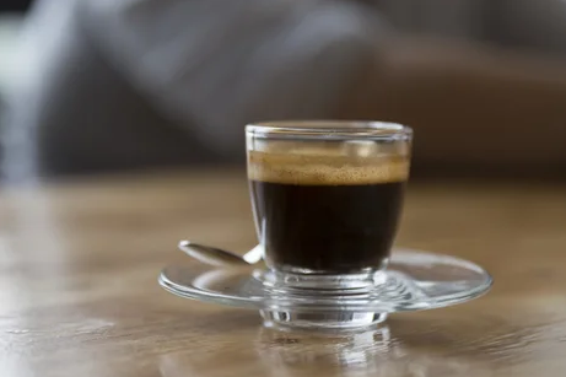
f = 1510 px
The z-distance from the camera to the cup rim at x=330, y=130 is 21.9 inches.
Relative to the camera, the metal spoon at x=220, y=254 sits at a depth of 23.1 inches.
From the viewpoint of this photo, the point at x=352, y=190 is 22.0 inches away.
The distance between the lens and the glass cup at x=327, y=199 is 22.0 inches.
The camera's distance to the point at x=285, y=317 comes out to 20.9 inches.
The straight-line distance between the glass saucer at x=334, y=303 and the metal spoon at x=220, y=254 is 3.2 inches.
